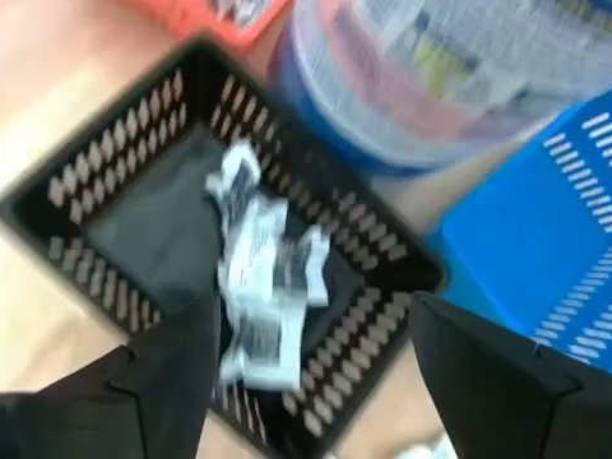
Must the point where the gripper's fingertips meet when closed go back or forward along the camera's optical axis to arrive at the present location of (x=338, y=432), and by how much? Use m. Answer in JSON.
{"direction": "forward", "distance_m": 0.049}

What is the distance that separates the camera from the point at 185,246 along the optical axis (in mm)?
202

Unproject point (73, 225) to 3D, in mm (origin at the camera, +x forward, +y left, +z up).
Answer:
(179, 105, 2)

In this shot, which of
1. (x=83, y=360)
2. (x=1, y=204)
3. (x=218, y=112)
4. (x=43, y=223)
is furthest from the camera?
(x=218, y=112)

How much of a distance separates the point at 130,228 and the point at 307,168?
0.297 ft

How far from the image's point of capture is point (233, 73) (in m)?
0.18

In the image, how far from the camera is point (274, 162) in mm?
208

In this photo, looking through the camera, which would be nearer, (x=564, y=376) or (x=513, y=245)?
(x=564, y=376)

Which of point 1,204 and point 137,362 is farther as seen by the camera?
point 1,204

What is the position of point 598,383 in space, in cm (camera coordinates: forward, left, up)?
(6.3, -4.3, -2.3)

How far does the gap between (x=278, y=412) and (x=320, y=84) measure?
0.14 metres

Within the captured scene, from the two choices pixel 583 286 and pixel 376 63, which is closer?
pixel 376 63

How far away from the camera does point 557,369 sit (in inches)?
2.65

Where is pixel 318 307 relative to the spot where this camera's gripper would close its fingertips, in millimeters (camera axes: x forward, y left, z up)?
(109, -4, -21)

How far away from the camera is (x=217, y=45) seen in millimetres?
173

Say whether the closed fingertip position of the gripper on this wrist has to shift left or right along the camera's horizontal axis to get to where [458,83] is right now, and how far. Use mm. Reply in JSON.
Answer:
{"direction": "right", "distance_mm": 42}

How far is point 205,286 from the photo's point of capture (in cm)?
20.2

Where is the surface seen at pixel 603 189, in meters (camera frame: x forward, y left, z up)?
(0.275, -0.189, 0.025)

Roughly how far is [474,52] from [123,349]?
111mm

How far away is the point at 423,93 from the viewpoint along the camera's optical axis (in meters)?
0.13

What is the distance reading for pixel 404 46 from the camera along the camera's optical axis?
122mm

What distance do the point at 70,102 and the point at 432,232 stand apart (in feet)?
0.62

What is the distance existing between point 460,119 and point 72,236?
0.17 meters

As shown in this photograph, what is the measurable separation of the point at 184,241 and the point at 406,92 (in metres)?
0.12

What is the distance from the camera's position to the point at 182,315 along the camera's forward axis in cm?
8.8

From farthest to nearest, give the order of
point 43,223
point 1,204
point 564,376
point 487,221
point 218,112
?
point 487,221 > point 218,112 > point 43,223 > point 1,204 > point 564,376

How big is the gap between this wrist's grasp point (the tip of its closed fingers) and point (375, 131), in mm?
80
